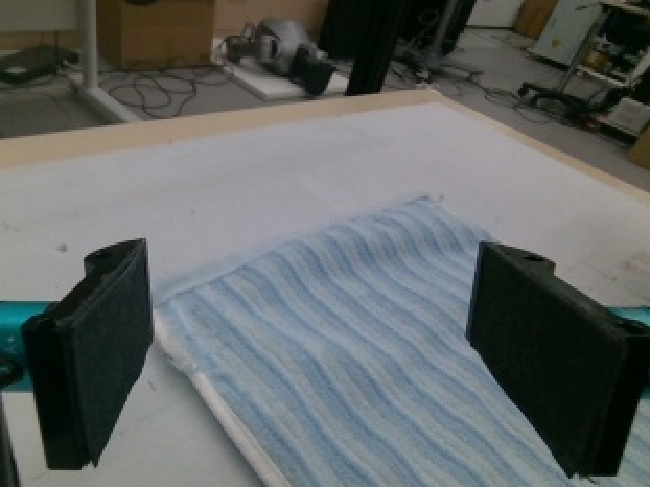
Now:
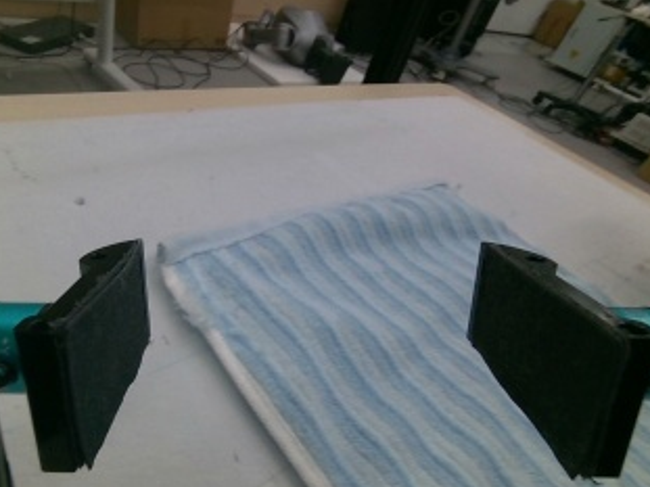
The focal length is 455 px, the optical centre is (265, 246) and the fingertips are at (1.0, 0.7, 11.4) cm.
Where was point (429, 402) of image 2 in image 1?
[418, 428]
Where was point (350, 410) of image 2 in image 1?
[339, 444]
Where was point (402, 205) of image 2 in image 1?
[384, 224]
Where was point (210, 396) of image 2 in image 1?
[197, 442]
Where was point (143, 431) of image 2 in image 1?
[130, 484]
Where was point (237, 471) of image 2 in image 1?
out of view
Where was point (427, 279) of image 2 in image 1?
[412, 298]
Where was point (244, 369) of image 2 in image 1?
[230, 411]
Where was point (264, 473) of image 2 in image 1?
out of view
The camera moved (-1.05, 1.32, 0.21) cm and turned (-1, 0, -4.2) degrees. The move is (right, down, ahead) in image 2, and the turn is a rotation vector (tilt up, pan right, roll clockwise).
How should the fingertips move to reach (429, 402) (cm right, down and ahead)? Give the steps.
Match in image 1: (418, 428)
Lens distortion: small
Corrected for the turn = (418, 428) rotated by (1, 0, 4.2) degrees = (404, 429)
Shift in y = 429 - 402 = 27 px
Pixels from centre = 429 - 246 = 183 px
Depth = (focal length * move down - pixels from centre * move ahead) / shift = (455 * 1.32 - 183 * 0.21) / 27 = (600.6 - 38.43) / 27 = 562.17 / 27 = 20.8 cm
Right of the camera = (x - centre x) * depth / focal length = (429 - 265) * 20.8 / 455 = 7.5 cm
Down from the camera = (y - centre y) * depth / focal length = (402 - 246) * 20.8 / 455 = 7.1 cm
Offset = (right, down, depth) - fingertips = (7.5, 7.1, 20.8) - (1.0, 0.7, 11.4) = (6.5, 6.4, 9.4) cm
Between the fingers? no
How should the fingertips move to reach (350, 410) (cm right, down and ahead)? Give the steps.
Match in image 1: (339, 444)
Lens distortion: small
Corrected for the turn = (339, 444) rotated by (1, 0, 4.2) degrees = (324, 439)
Shift in y = 439 - 410 = 29 px
Pixels from centre = 439 - 246 = 193 px
Depth = (focal length * move down - pixels from centre * move ahead) / shift = (455 * 1.32 - 193 * 0.21) / 29 = (600.6 - 40.53) / 29 = 560.07 / 29 = 19.3 cm
Right of the camera = (x - centre x) * depth / focal length = (350 - 265) * 19.3 / 455 = 3.6 cm
Down from the camera = (y - centre y) * depth / focal length = (410 - 246) * 19.3 / 455 = 7.0 cm
Offset = (right, down, depth) - fingertips = (3.6, 7.0, 19.3) - (1.0, 0.7, 11.4) = (2.6, 6.3, 7.9) cm
Between the fingers? no
